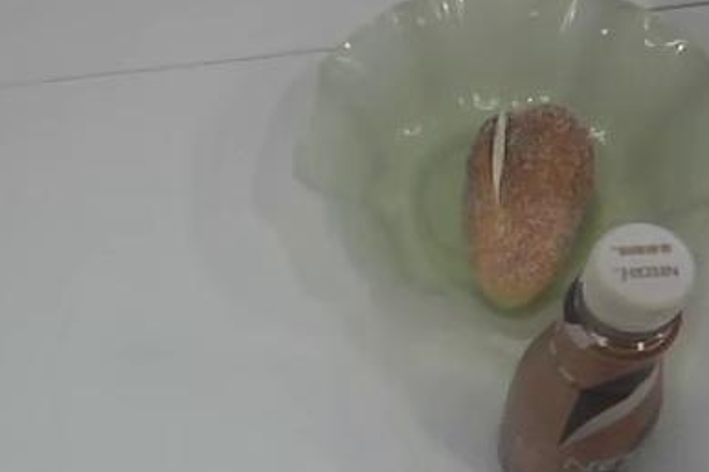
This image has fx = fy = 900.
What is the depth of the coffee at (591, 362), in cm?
34.1
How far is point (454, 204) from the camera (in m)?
0.491
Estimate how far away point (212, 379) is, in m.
0.455
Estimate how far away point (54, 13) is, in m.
0.590
